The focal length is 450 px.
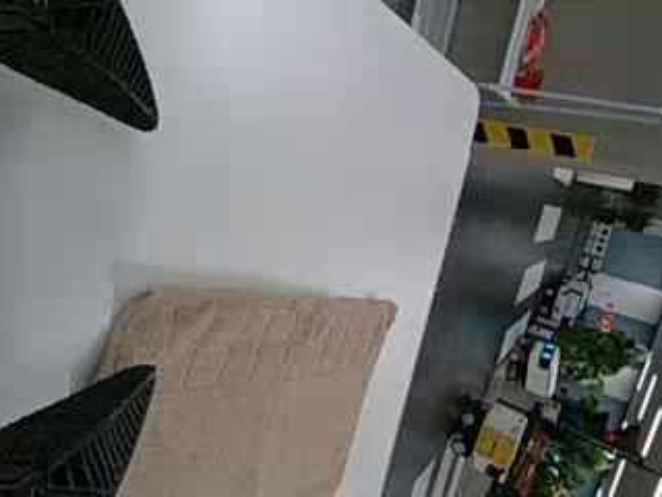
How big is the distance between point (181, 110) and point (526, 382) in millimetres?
7429

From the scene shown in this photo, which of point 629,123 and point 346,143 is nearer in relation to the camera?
point 346,143

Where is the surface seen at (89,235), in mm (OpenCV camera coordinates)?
(-106, -6, 198)

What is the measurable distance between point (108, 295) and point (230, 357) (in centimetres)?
10.5

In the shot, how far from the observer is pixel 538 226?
20.512 feet

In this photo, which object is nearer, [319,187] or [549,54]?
[319,187]

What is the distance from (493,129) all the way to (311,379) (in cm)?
193.5

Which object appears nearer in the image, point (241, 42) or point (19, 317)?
point (19, 317)

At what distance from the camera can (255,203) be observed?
0.279 metres

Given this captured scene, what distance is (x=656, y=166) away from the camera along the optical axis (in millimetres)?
1706

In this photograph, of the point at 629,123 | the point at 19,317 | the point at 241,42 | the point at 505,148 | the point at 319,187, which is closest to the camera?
the point at 19,317

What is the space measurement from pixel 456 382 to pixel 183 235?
4814mm

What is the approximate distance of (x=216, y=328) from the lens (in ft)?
0.905

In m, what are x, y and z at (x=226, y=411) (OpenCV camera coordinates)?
(-0.072, 0.113, 0.311)

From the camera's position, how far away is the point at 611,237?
12019 mm

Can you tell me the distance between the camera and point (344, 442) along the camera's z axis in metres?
0.488

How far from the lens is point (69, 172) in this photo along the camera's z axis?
183 millimetres

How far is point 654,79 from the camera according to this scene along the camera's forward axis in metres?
1.693

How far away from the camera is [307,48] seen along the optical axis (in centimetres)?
27.6

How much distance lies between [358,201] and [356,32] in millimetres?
131

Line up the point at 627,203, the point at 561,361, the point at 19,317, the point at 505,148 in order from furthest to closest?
the point at 627,203 → the point at 561,361 → the point at 505,148 → the point at 19,317

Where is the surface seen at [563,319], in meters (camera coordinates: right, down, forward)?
(4.734, 1.457, 9.015)

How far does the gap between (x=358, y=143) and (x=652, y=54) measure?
193.2 cm
